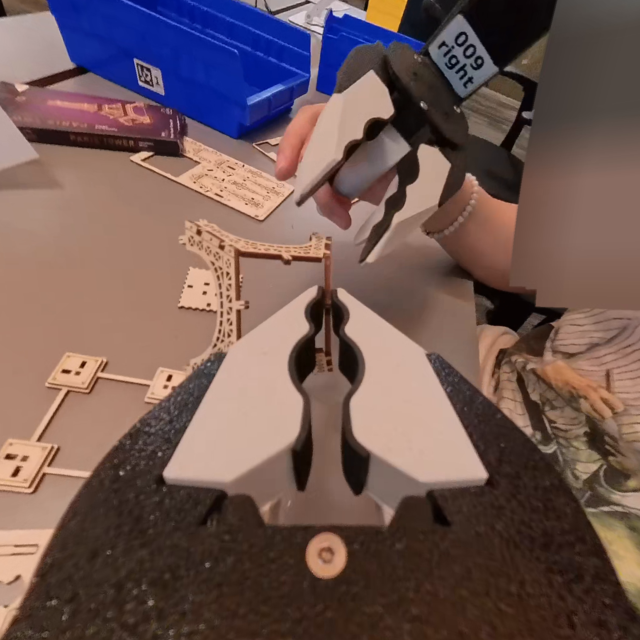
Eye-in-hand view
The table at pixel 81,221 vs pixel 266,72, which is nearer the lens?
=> table at pixel 81,221
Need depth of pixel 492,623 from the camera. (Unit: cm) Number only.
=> 4.2
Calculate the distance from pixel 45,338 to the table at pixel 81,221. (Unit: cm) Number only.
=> 12.9
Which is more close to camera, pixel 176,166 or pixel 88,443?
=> pixel 88,443
